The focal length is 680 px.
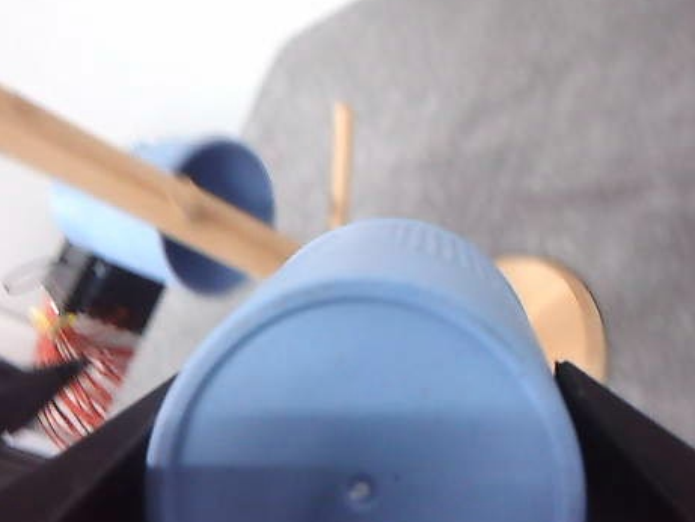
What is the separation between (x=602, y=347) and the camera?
14.68 inches

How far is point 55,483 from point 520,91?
51.2 centimetres

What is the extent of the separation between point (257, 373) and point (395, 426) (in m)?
0.02

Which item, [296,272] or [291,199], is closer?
[296,272]

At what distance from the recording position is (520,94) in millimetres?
538

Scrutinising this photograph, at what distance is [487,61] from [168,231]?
0.39 m

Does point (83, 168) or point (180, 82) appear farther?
point (180, 82)

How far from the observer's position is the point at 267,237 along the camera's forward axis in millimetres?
330

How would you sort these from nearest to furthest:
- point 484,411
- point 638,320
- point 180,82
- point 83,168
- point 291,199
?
point 484,411, point 83,168, point 638,320, point 291,199, point 180,82

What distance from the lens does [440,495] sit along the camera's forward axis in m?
0.09

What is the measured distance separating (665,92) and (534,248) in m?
0.13

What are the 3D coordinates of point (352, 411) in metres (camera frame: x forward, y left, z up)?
(0.086, -0.001, -0.019)

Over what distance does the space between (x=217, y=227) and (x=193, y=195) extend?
0.02 metres

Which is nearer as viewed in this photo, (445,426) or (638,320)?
(445,426)

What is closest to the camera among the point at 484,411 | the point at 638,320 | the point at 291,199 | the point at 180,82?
the point at 484,411

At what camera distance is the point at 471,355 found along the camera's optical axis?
8.3cm

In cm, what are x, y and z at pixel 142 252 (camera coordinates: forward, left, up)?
(35.5, 10.5, 0.4)

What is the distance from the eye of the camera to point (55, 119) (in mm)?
286

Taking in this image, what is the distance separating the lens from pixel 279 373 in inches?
3.39

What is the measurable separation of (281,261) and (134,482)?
0.23 metres

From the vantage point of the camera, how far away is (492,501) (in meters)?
0.09

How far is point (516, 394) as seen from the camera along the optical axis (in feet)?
0.27

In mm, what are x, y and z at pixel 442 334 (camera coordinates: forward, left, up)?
(83, -12, -9)
